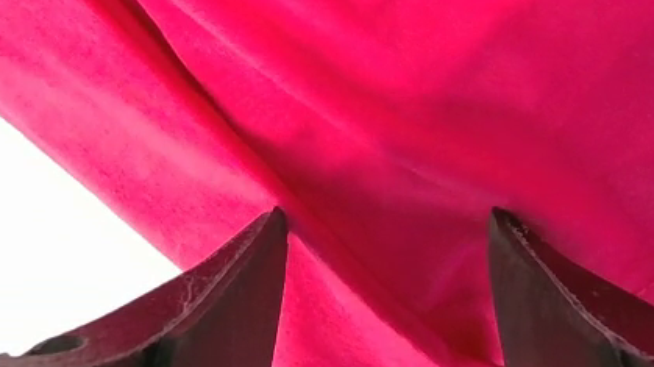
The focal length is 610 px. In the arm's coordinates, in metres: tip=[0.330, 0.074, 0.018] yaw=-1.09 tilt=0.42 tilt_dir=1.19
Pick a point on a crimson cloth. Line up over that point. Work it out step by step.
Crimson cloth: at (395, 3)
Spot straight below the gripper: (389, 225)
Gap right in the image ≈ 0.000 m
Gap up in the image ≈ 0.055 m
Image right, in the arm's axes = (cos(yaw), sin(yaw)) = (cos(-1.09), sin(-1.09)) = (0.462, -0.887)
Image up, in the arm's axes = (-sin(yaw), cos(yaw)) = (0.887, 0.462)
Move = gap right × image right + gap up × image up = 0.000 × (0.462, -0.887) + 0.055 × (0.887, 0.462) = (0.049, 0.025) m
Goal = tip + move = (0.330, 0.074) + (0.049, 0.025) = (0.379, 0.099) m
Length of the move = √(0.049² + 0.025²) = 0.055 m
Lined up already (within 0.02 m)? 0.055 ≥ 0.02, so no
